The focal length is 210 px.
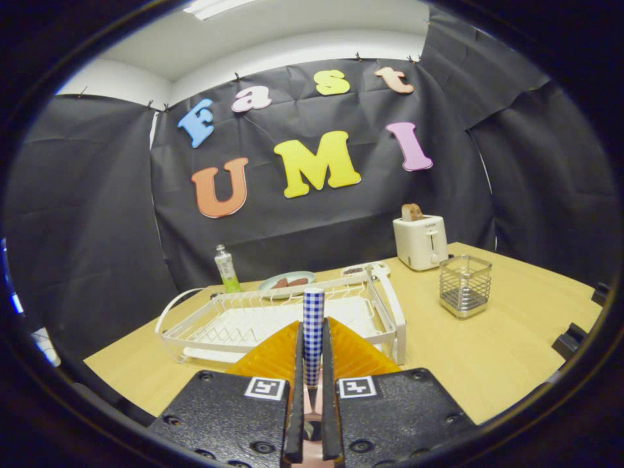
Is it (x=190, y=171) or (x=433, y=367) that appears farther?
(x=190, y=171)

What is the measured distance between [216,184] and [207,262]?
1.411 ft

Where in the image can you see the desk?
(477,351)

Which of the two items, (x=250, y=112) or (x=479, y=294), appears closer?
(x=479, y=294)

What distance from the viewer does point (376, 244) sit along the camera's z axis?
881 millimetres

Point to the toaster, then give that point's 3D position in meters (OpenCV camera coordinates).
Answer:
(421, 242), at (0.317, 0.025, 0.550)

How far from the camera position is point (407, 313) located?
1.158 ft

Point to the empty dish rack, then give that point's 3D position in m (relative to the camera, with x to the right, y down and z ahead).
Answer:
(256, 324), at (-0.121, 0.223, 0.401)

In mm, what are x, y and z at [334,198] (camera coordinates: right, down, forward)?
(96, -176, 891)

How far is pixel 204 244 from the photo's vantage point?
0.909 metres

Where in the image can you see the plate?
(268, 288)

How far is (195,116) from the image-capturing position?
0.890 m

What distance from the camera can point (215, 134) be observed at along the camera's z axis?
2.952 ft

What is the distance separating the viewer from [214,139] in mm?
902

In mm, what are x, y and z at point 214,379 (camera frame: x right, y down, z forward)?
(-38, 65, 54)

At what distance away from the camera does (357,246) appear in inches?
34.97

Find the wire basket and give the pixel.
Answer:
(465, 284)

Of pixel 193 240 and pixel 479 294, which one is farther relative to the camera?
pixel 193 240

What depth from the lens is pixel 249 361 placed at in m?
0.081

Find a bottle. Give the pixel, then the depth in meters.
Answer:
[226,269], 0.633 meters

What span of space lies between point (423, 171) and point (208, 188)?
1.024 meters

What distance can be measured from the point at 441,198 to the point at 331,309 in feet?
2.611

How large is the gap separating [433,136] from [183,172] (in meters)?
1.309
